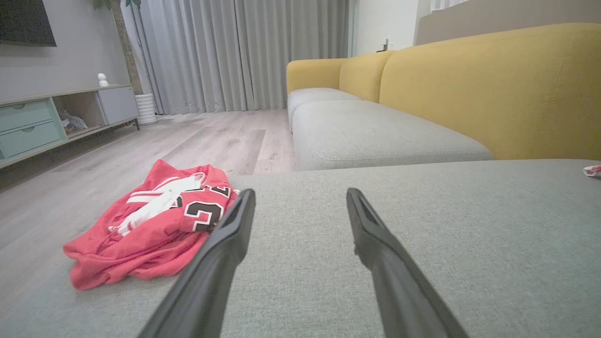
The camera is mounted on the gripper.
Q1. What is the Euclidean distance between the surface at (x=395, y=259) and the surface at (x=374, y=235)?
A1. 1.1 cm.

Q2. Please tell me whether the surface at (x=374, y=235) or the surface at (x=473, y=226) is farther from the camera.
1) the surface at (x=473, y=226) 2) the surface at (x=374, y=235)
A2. 1)

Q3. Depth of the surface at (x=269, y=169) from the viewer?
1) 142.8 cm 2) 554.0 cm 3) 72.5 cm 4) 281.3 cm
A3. 1)

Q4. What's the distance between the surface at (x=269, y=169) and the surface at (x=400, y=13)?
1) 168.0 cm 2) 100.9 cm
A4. 1)

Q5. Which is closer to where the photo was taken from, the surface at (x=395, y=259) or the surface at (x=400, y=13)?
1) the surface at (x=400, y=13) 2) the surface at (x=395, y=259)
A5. 2)

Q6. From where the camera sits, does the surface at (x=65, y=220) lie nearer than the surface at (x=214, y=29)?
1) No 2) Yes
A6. 2)

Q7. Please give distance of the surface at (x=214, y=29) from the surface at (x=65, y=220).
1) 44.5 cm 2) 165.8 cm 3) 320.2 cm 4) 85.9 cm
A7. 3)

